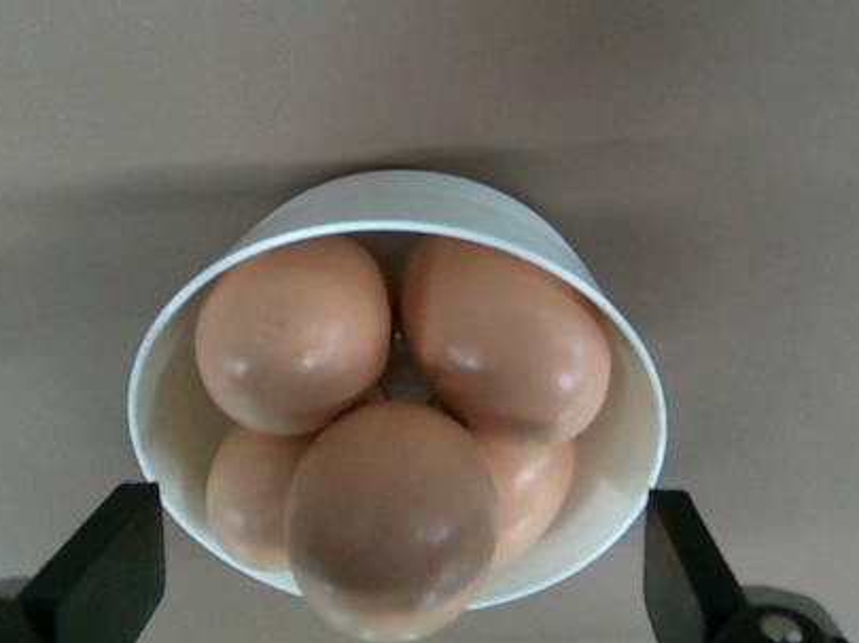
Let's figure out how wide the orange-brown egg at (391, 510) is.
=> 4.1 cm.
The orange-brown egg at (391, 510) is how far from the camera?
=> 15.2 cm.
